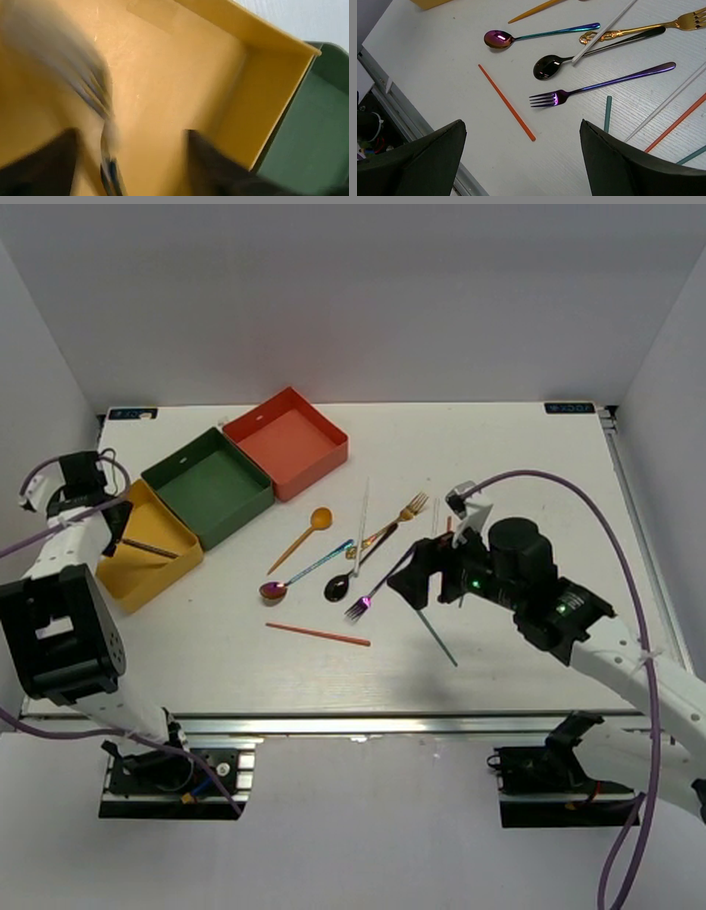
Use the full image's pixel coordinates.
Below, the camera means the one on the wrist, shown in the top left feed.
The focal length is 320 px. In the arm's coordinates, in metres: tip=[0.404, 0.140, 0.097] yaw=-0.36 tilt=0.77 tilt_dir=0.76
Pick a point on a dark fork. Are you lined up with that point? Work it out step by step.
Dark fork: pixel (102, 146)
Spot straight below the gripper: (90, 101)
Gap right in the picture ≈ 0.008 m
Gap up in the picture ≈ -0.035 m
Picture right, in the arm's axes = (cos(yaw), sin(yaw)) = (cos(-0.36), sin(-0.36)) = (0.936, -0.352)
Picture up, in the arm's axes = (-sin(yaw), cos(yaw)) = (0.352, 0.936)
Move = gap right × picture right + gap up × picture up = 0.008 × (0.936, -0.352) + (-0.035) × (0.352, 0.936) = (-0.005, -0.036) m
New position = tip + move = (0.404, 0.140) + (-0.005, -0.036) = (0.399, 0.104) m
Distance to move = √((-0.005)² + (-0.036)²) = 0.036 m
Lined up (within 0.02 m)? 0.036 ≥ 0.02, so no
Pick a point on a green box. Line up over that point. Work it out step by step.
Green box: pixel (311, 138)
Spot straight below the gripper: (90, 101)
Gap right in the picture ≈ 0.213 m
Gap up in the picture ≈ -0.053 m
Picture right, in the arm's axes = (cos(yaw), sin(yaw)) = (cos(-0.36), sin(-0.36)) = (0.936, -0.352)
Picture up, in the arm's axes = (-sin(yaw), cos(yaw)) = (0.352, 0.936)
Move = gap right × picture right + gap up × picture up = 0.213 × (0.936, -0.352) + (-0.053) × (0.352, 0.936) = (0.181, -0.125) m
New position = tip + move = (0.404, 0.140) + (0.181, -0.125) = (0.585, 0.015) m
Distance to move = √(0.181² + (-0.125)²) = 0.220 m
Lined up already (within 0.02 m)? 0.220 ≥ 0.02, so no
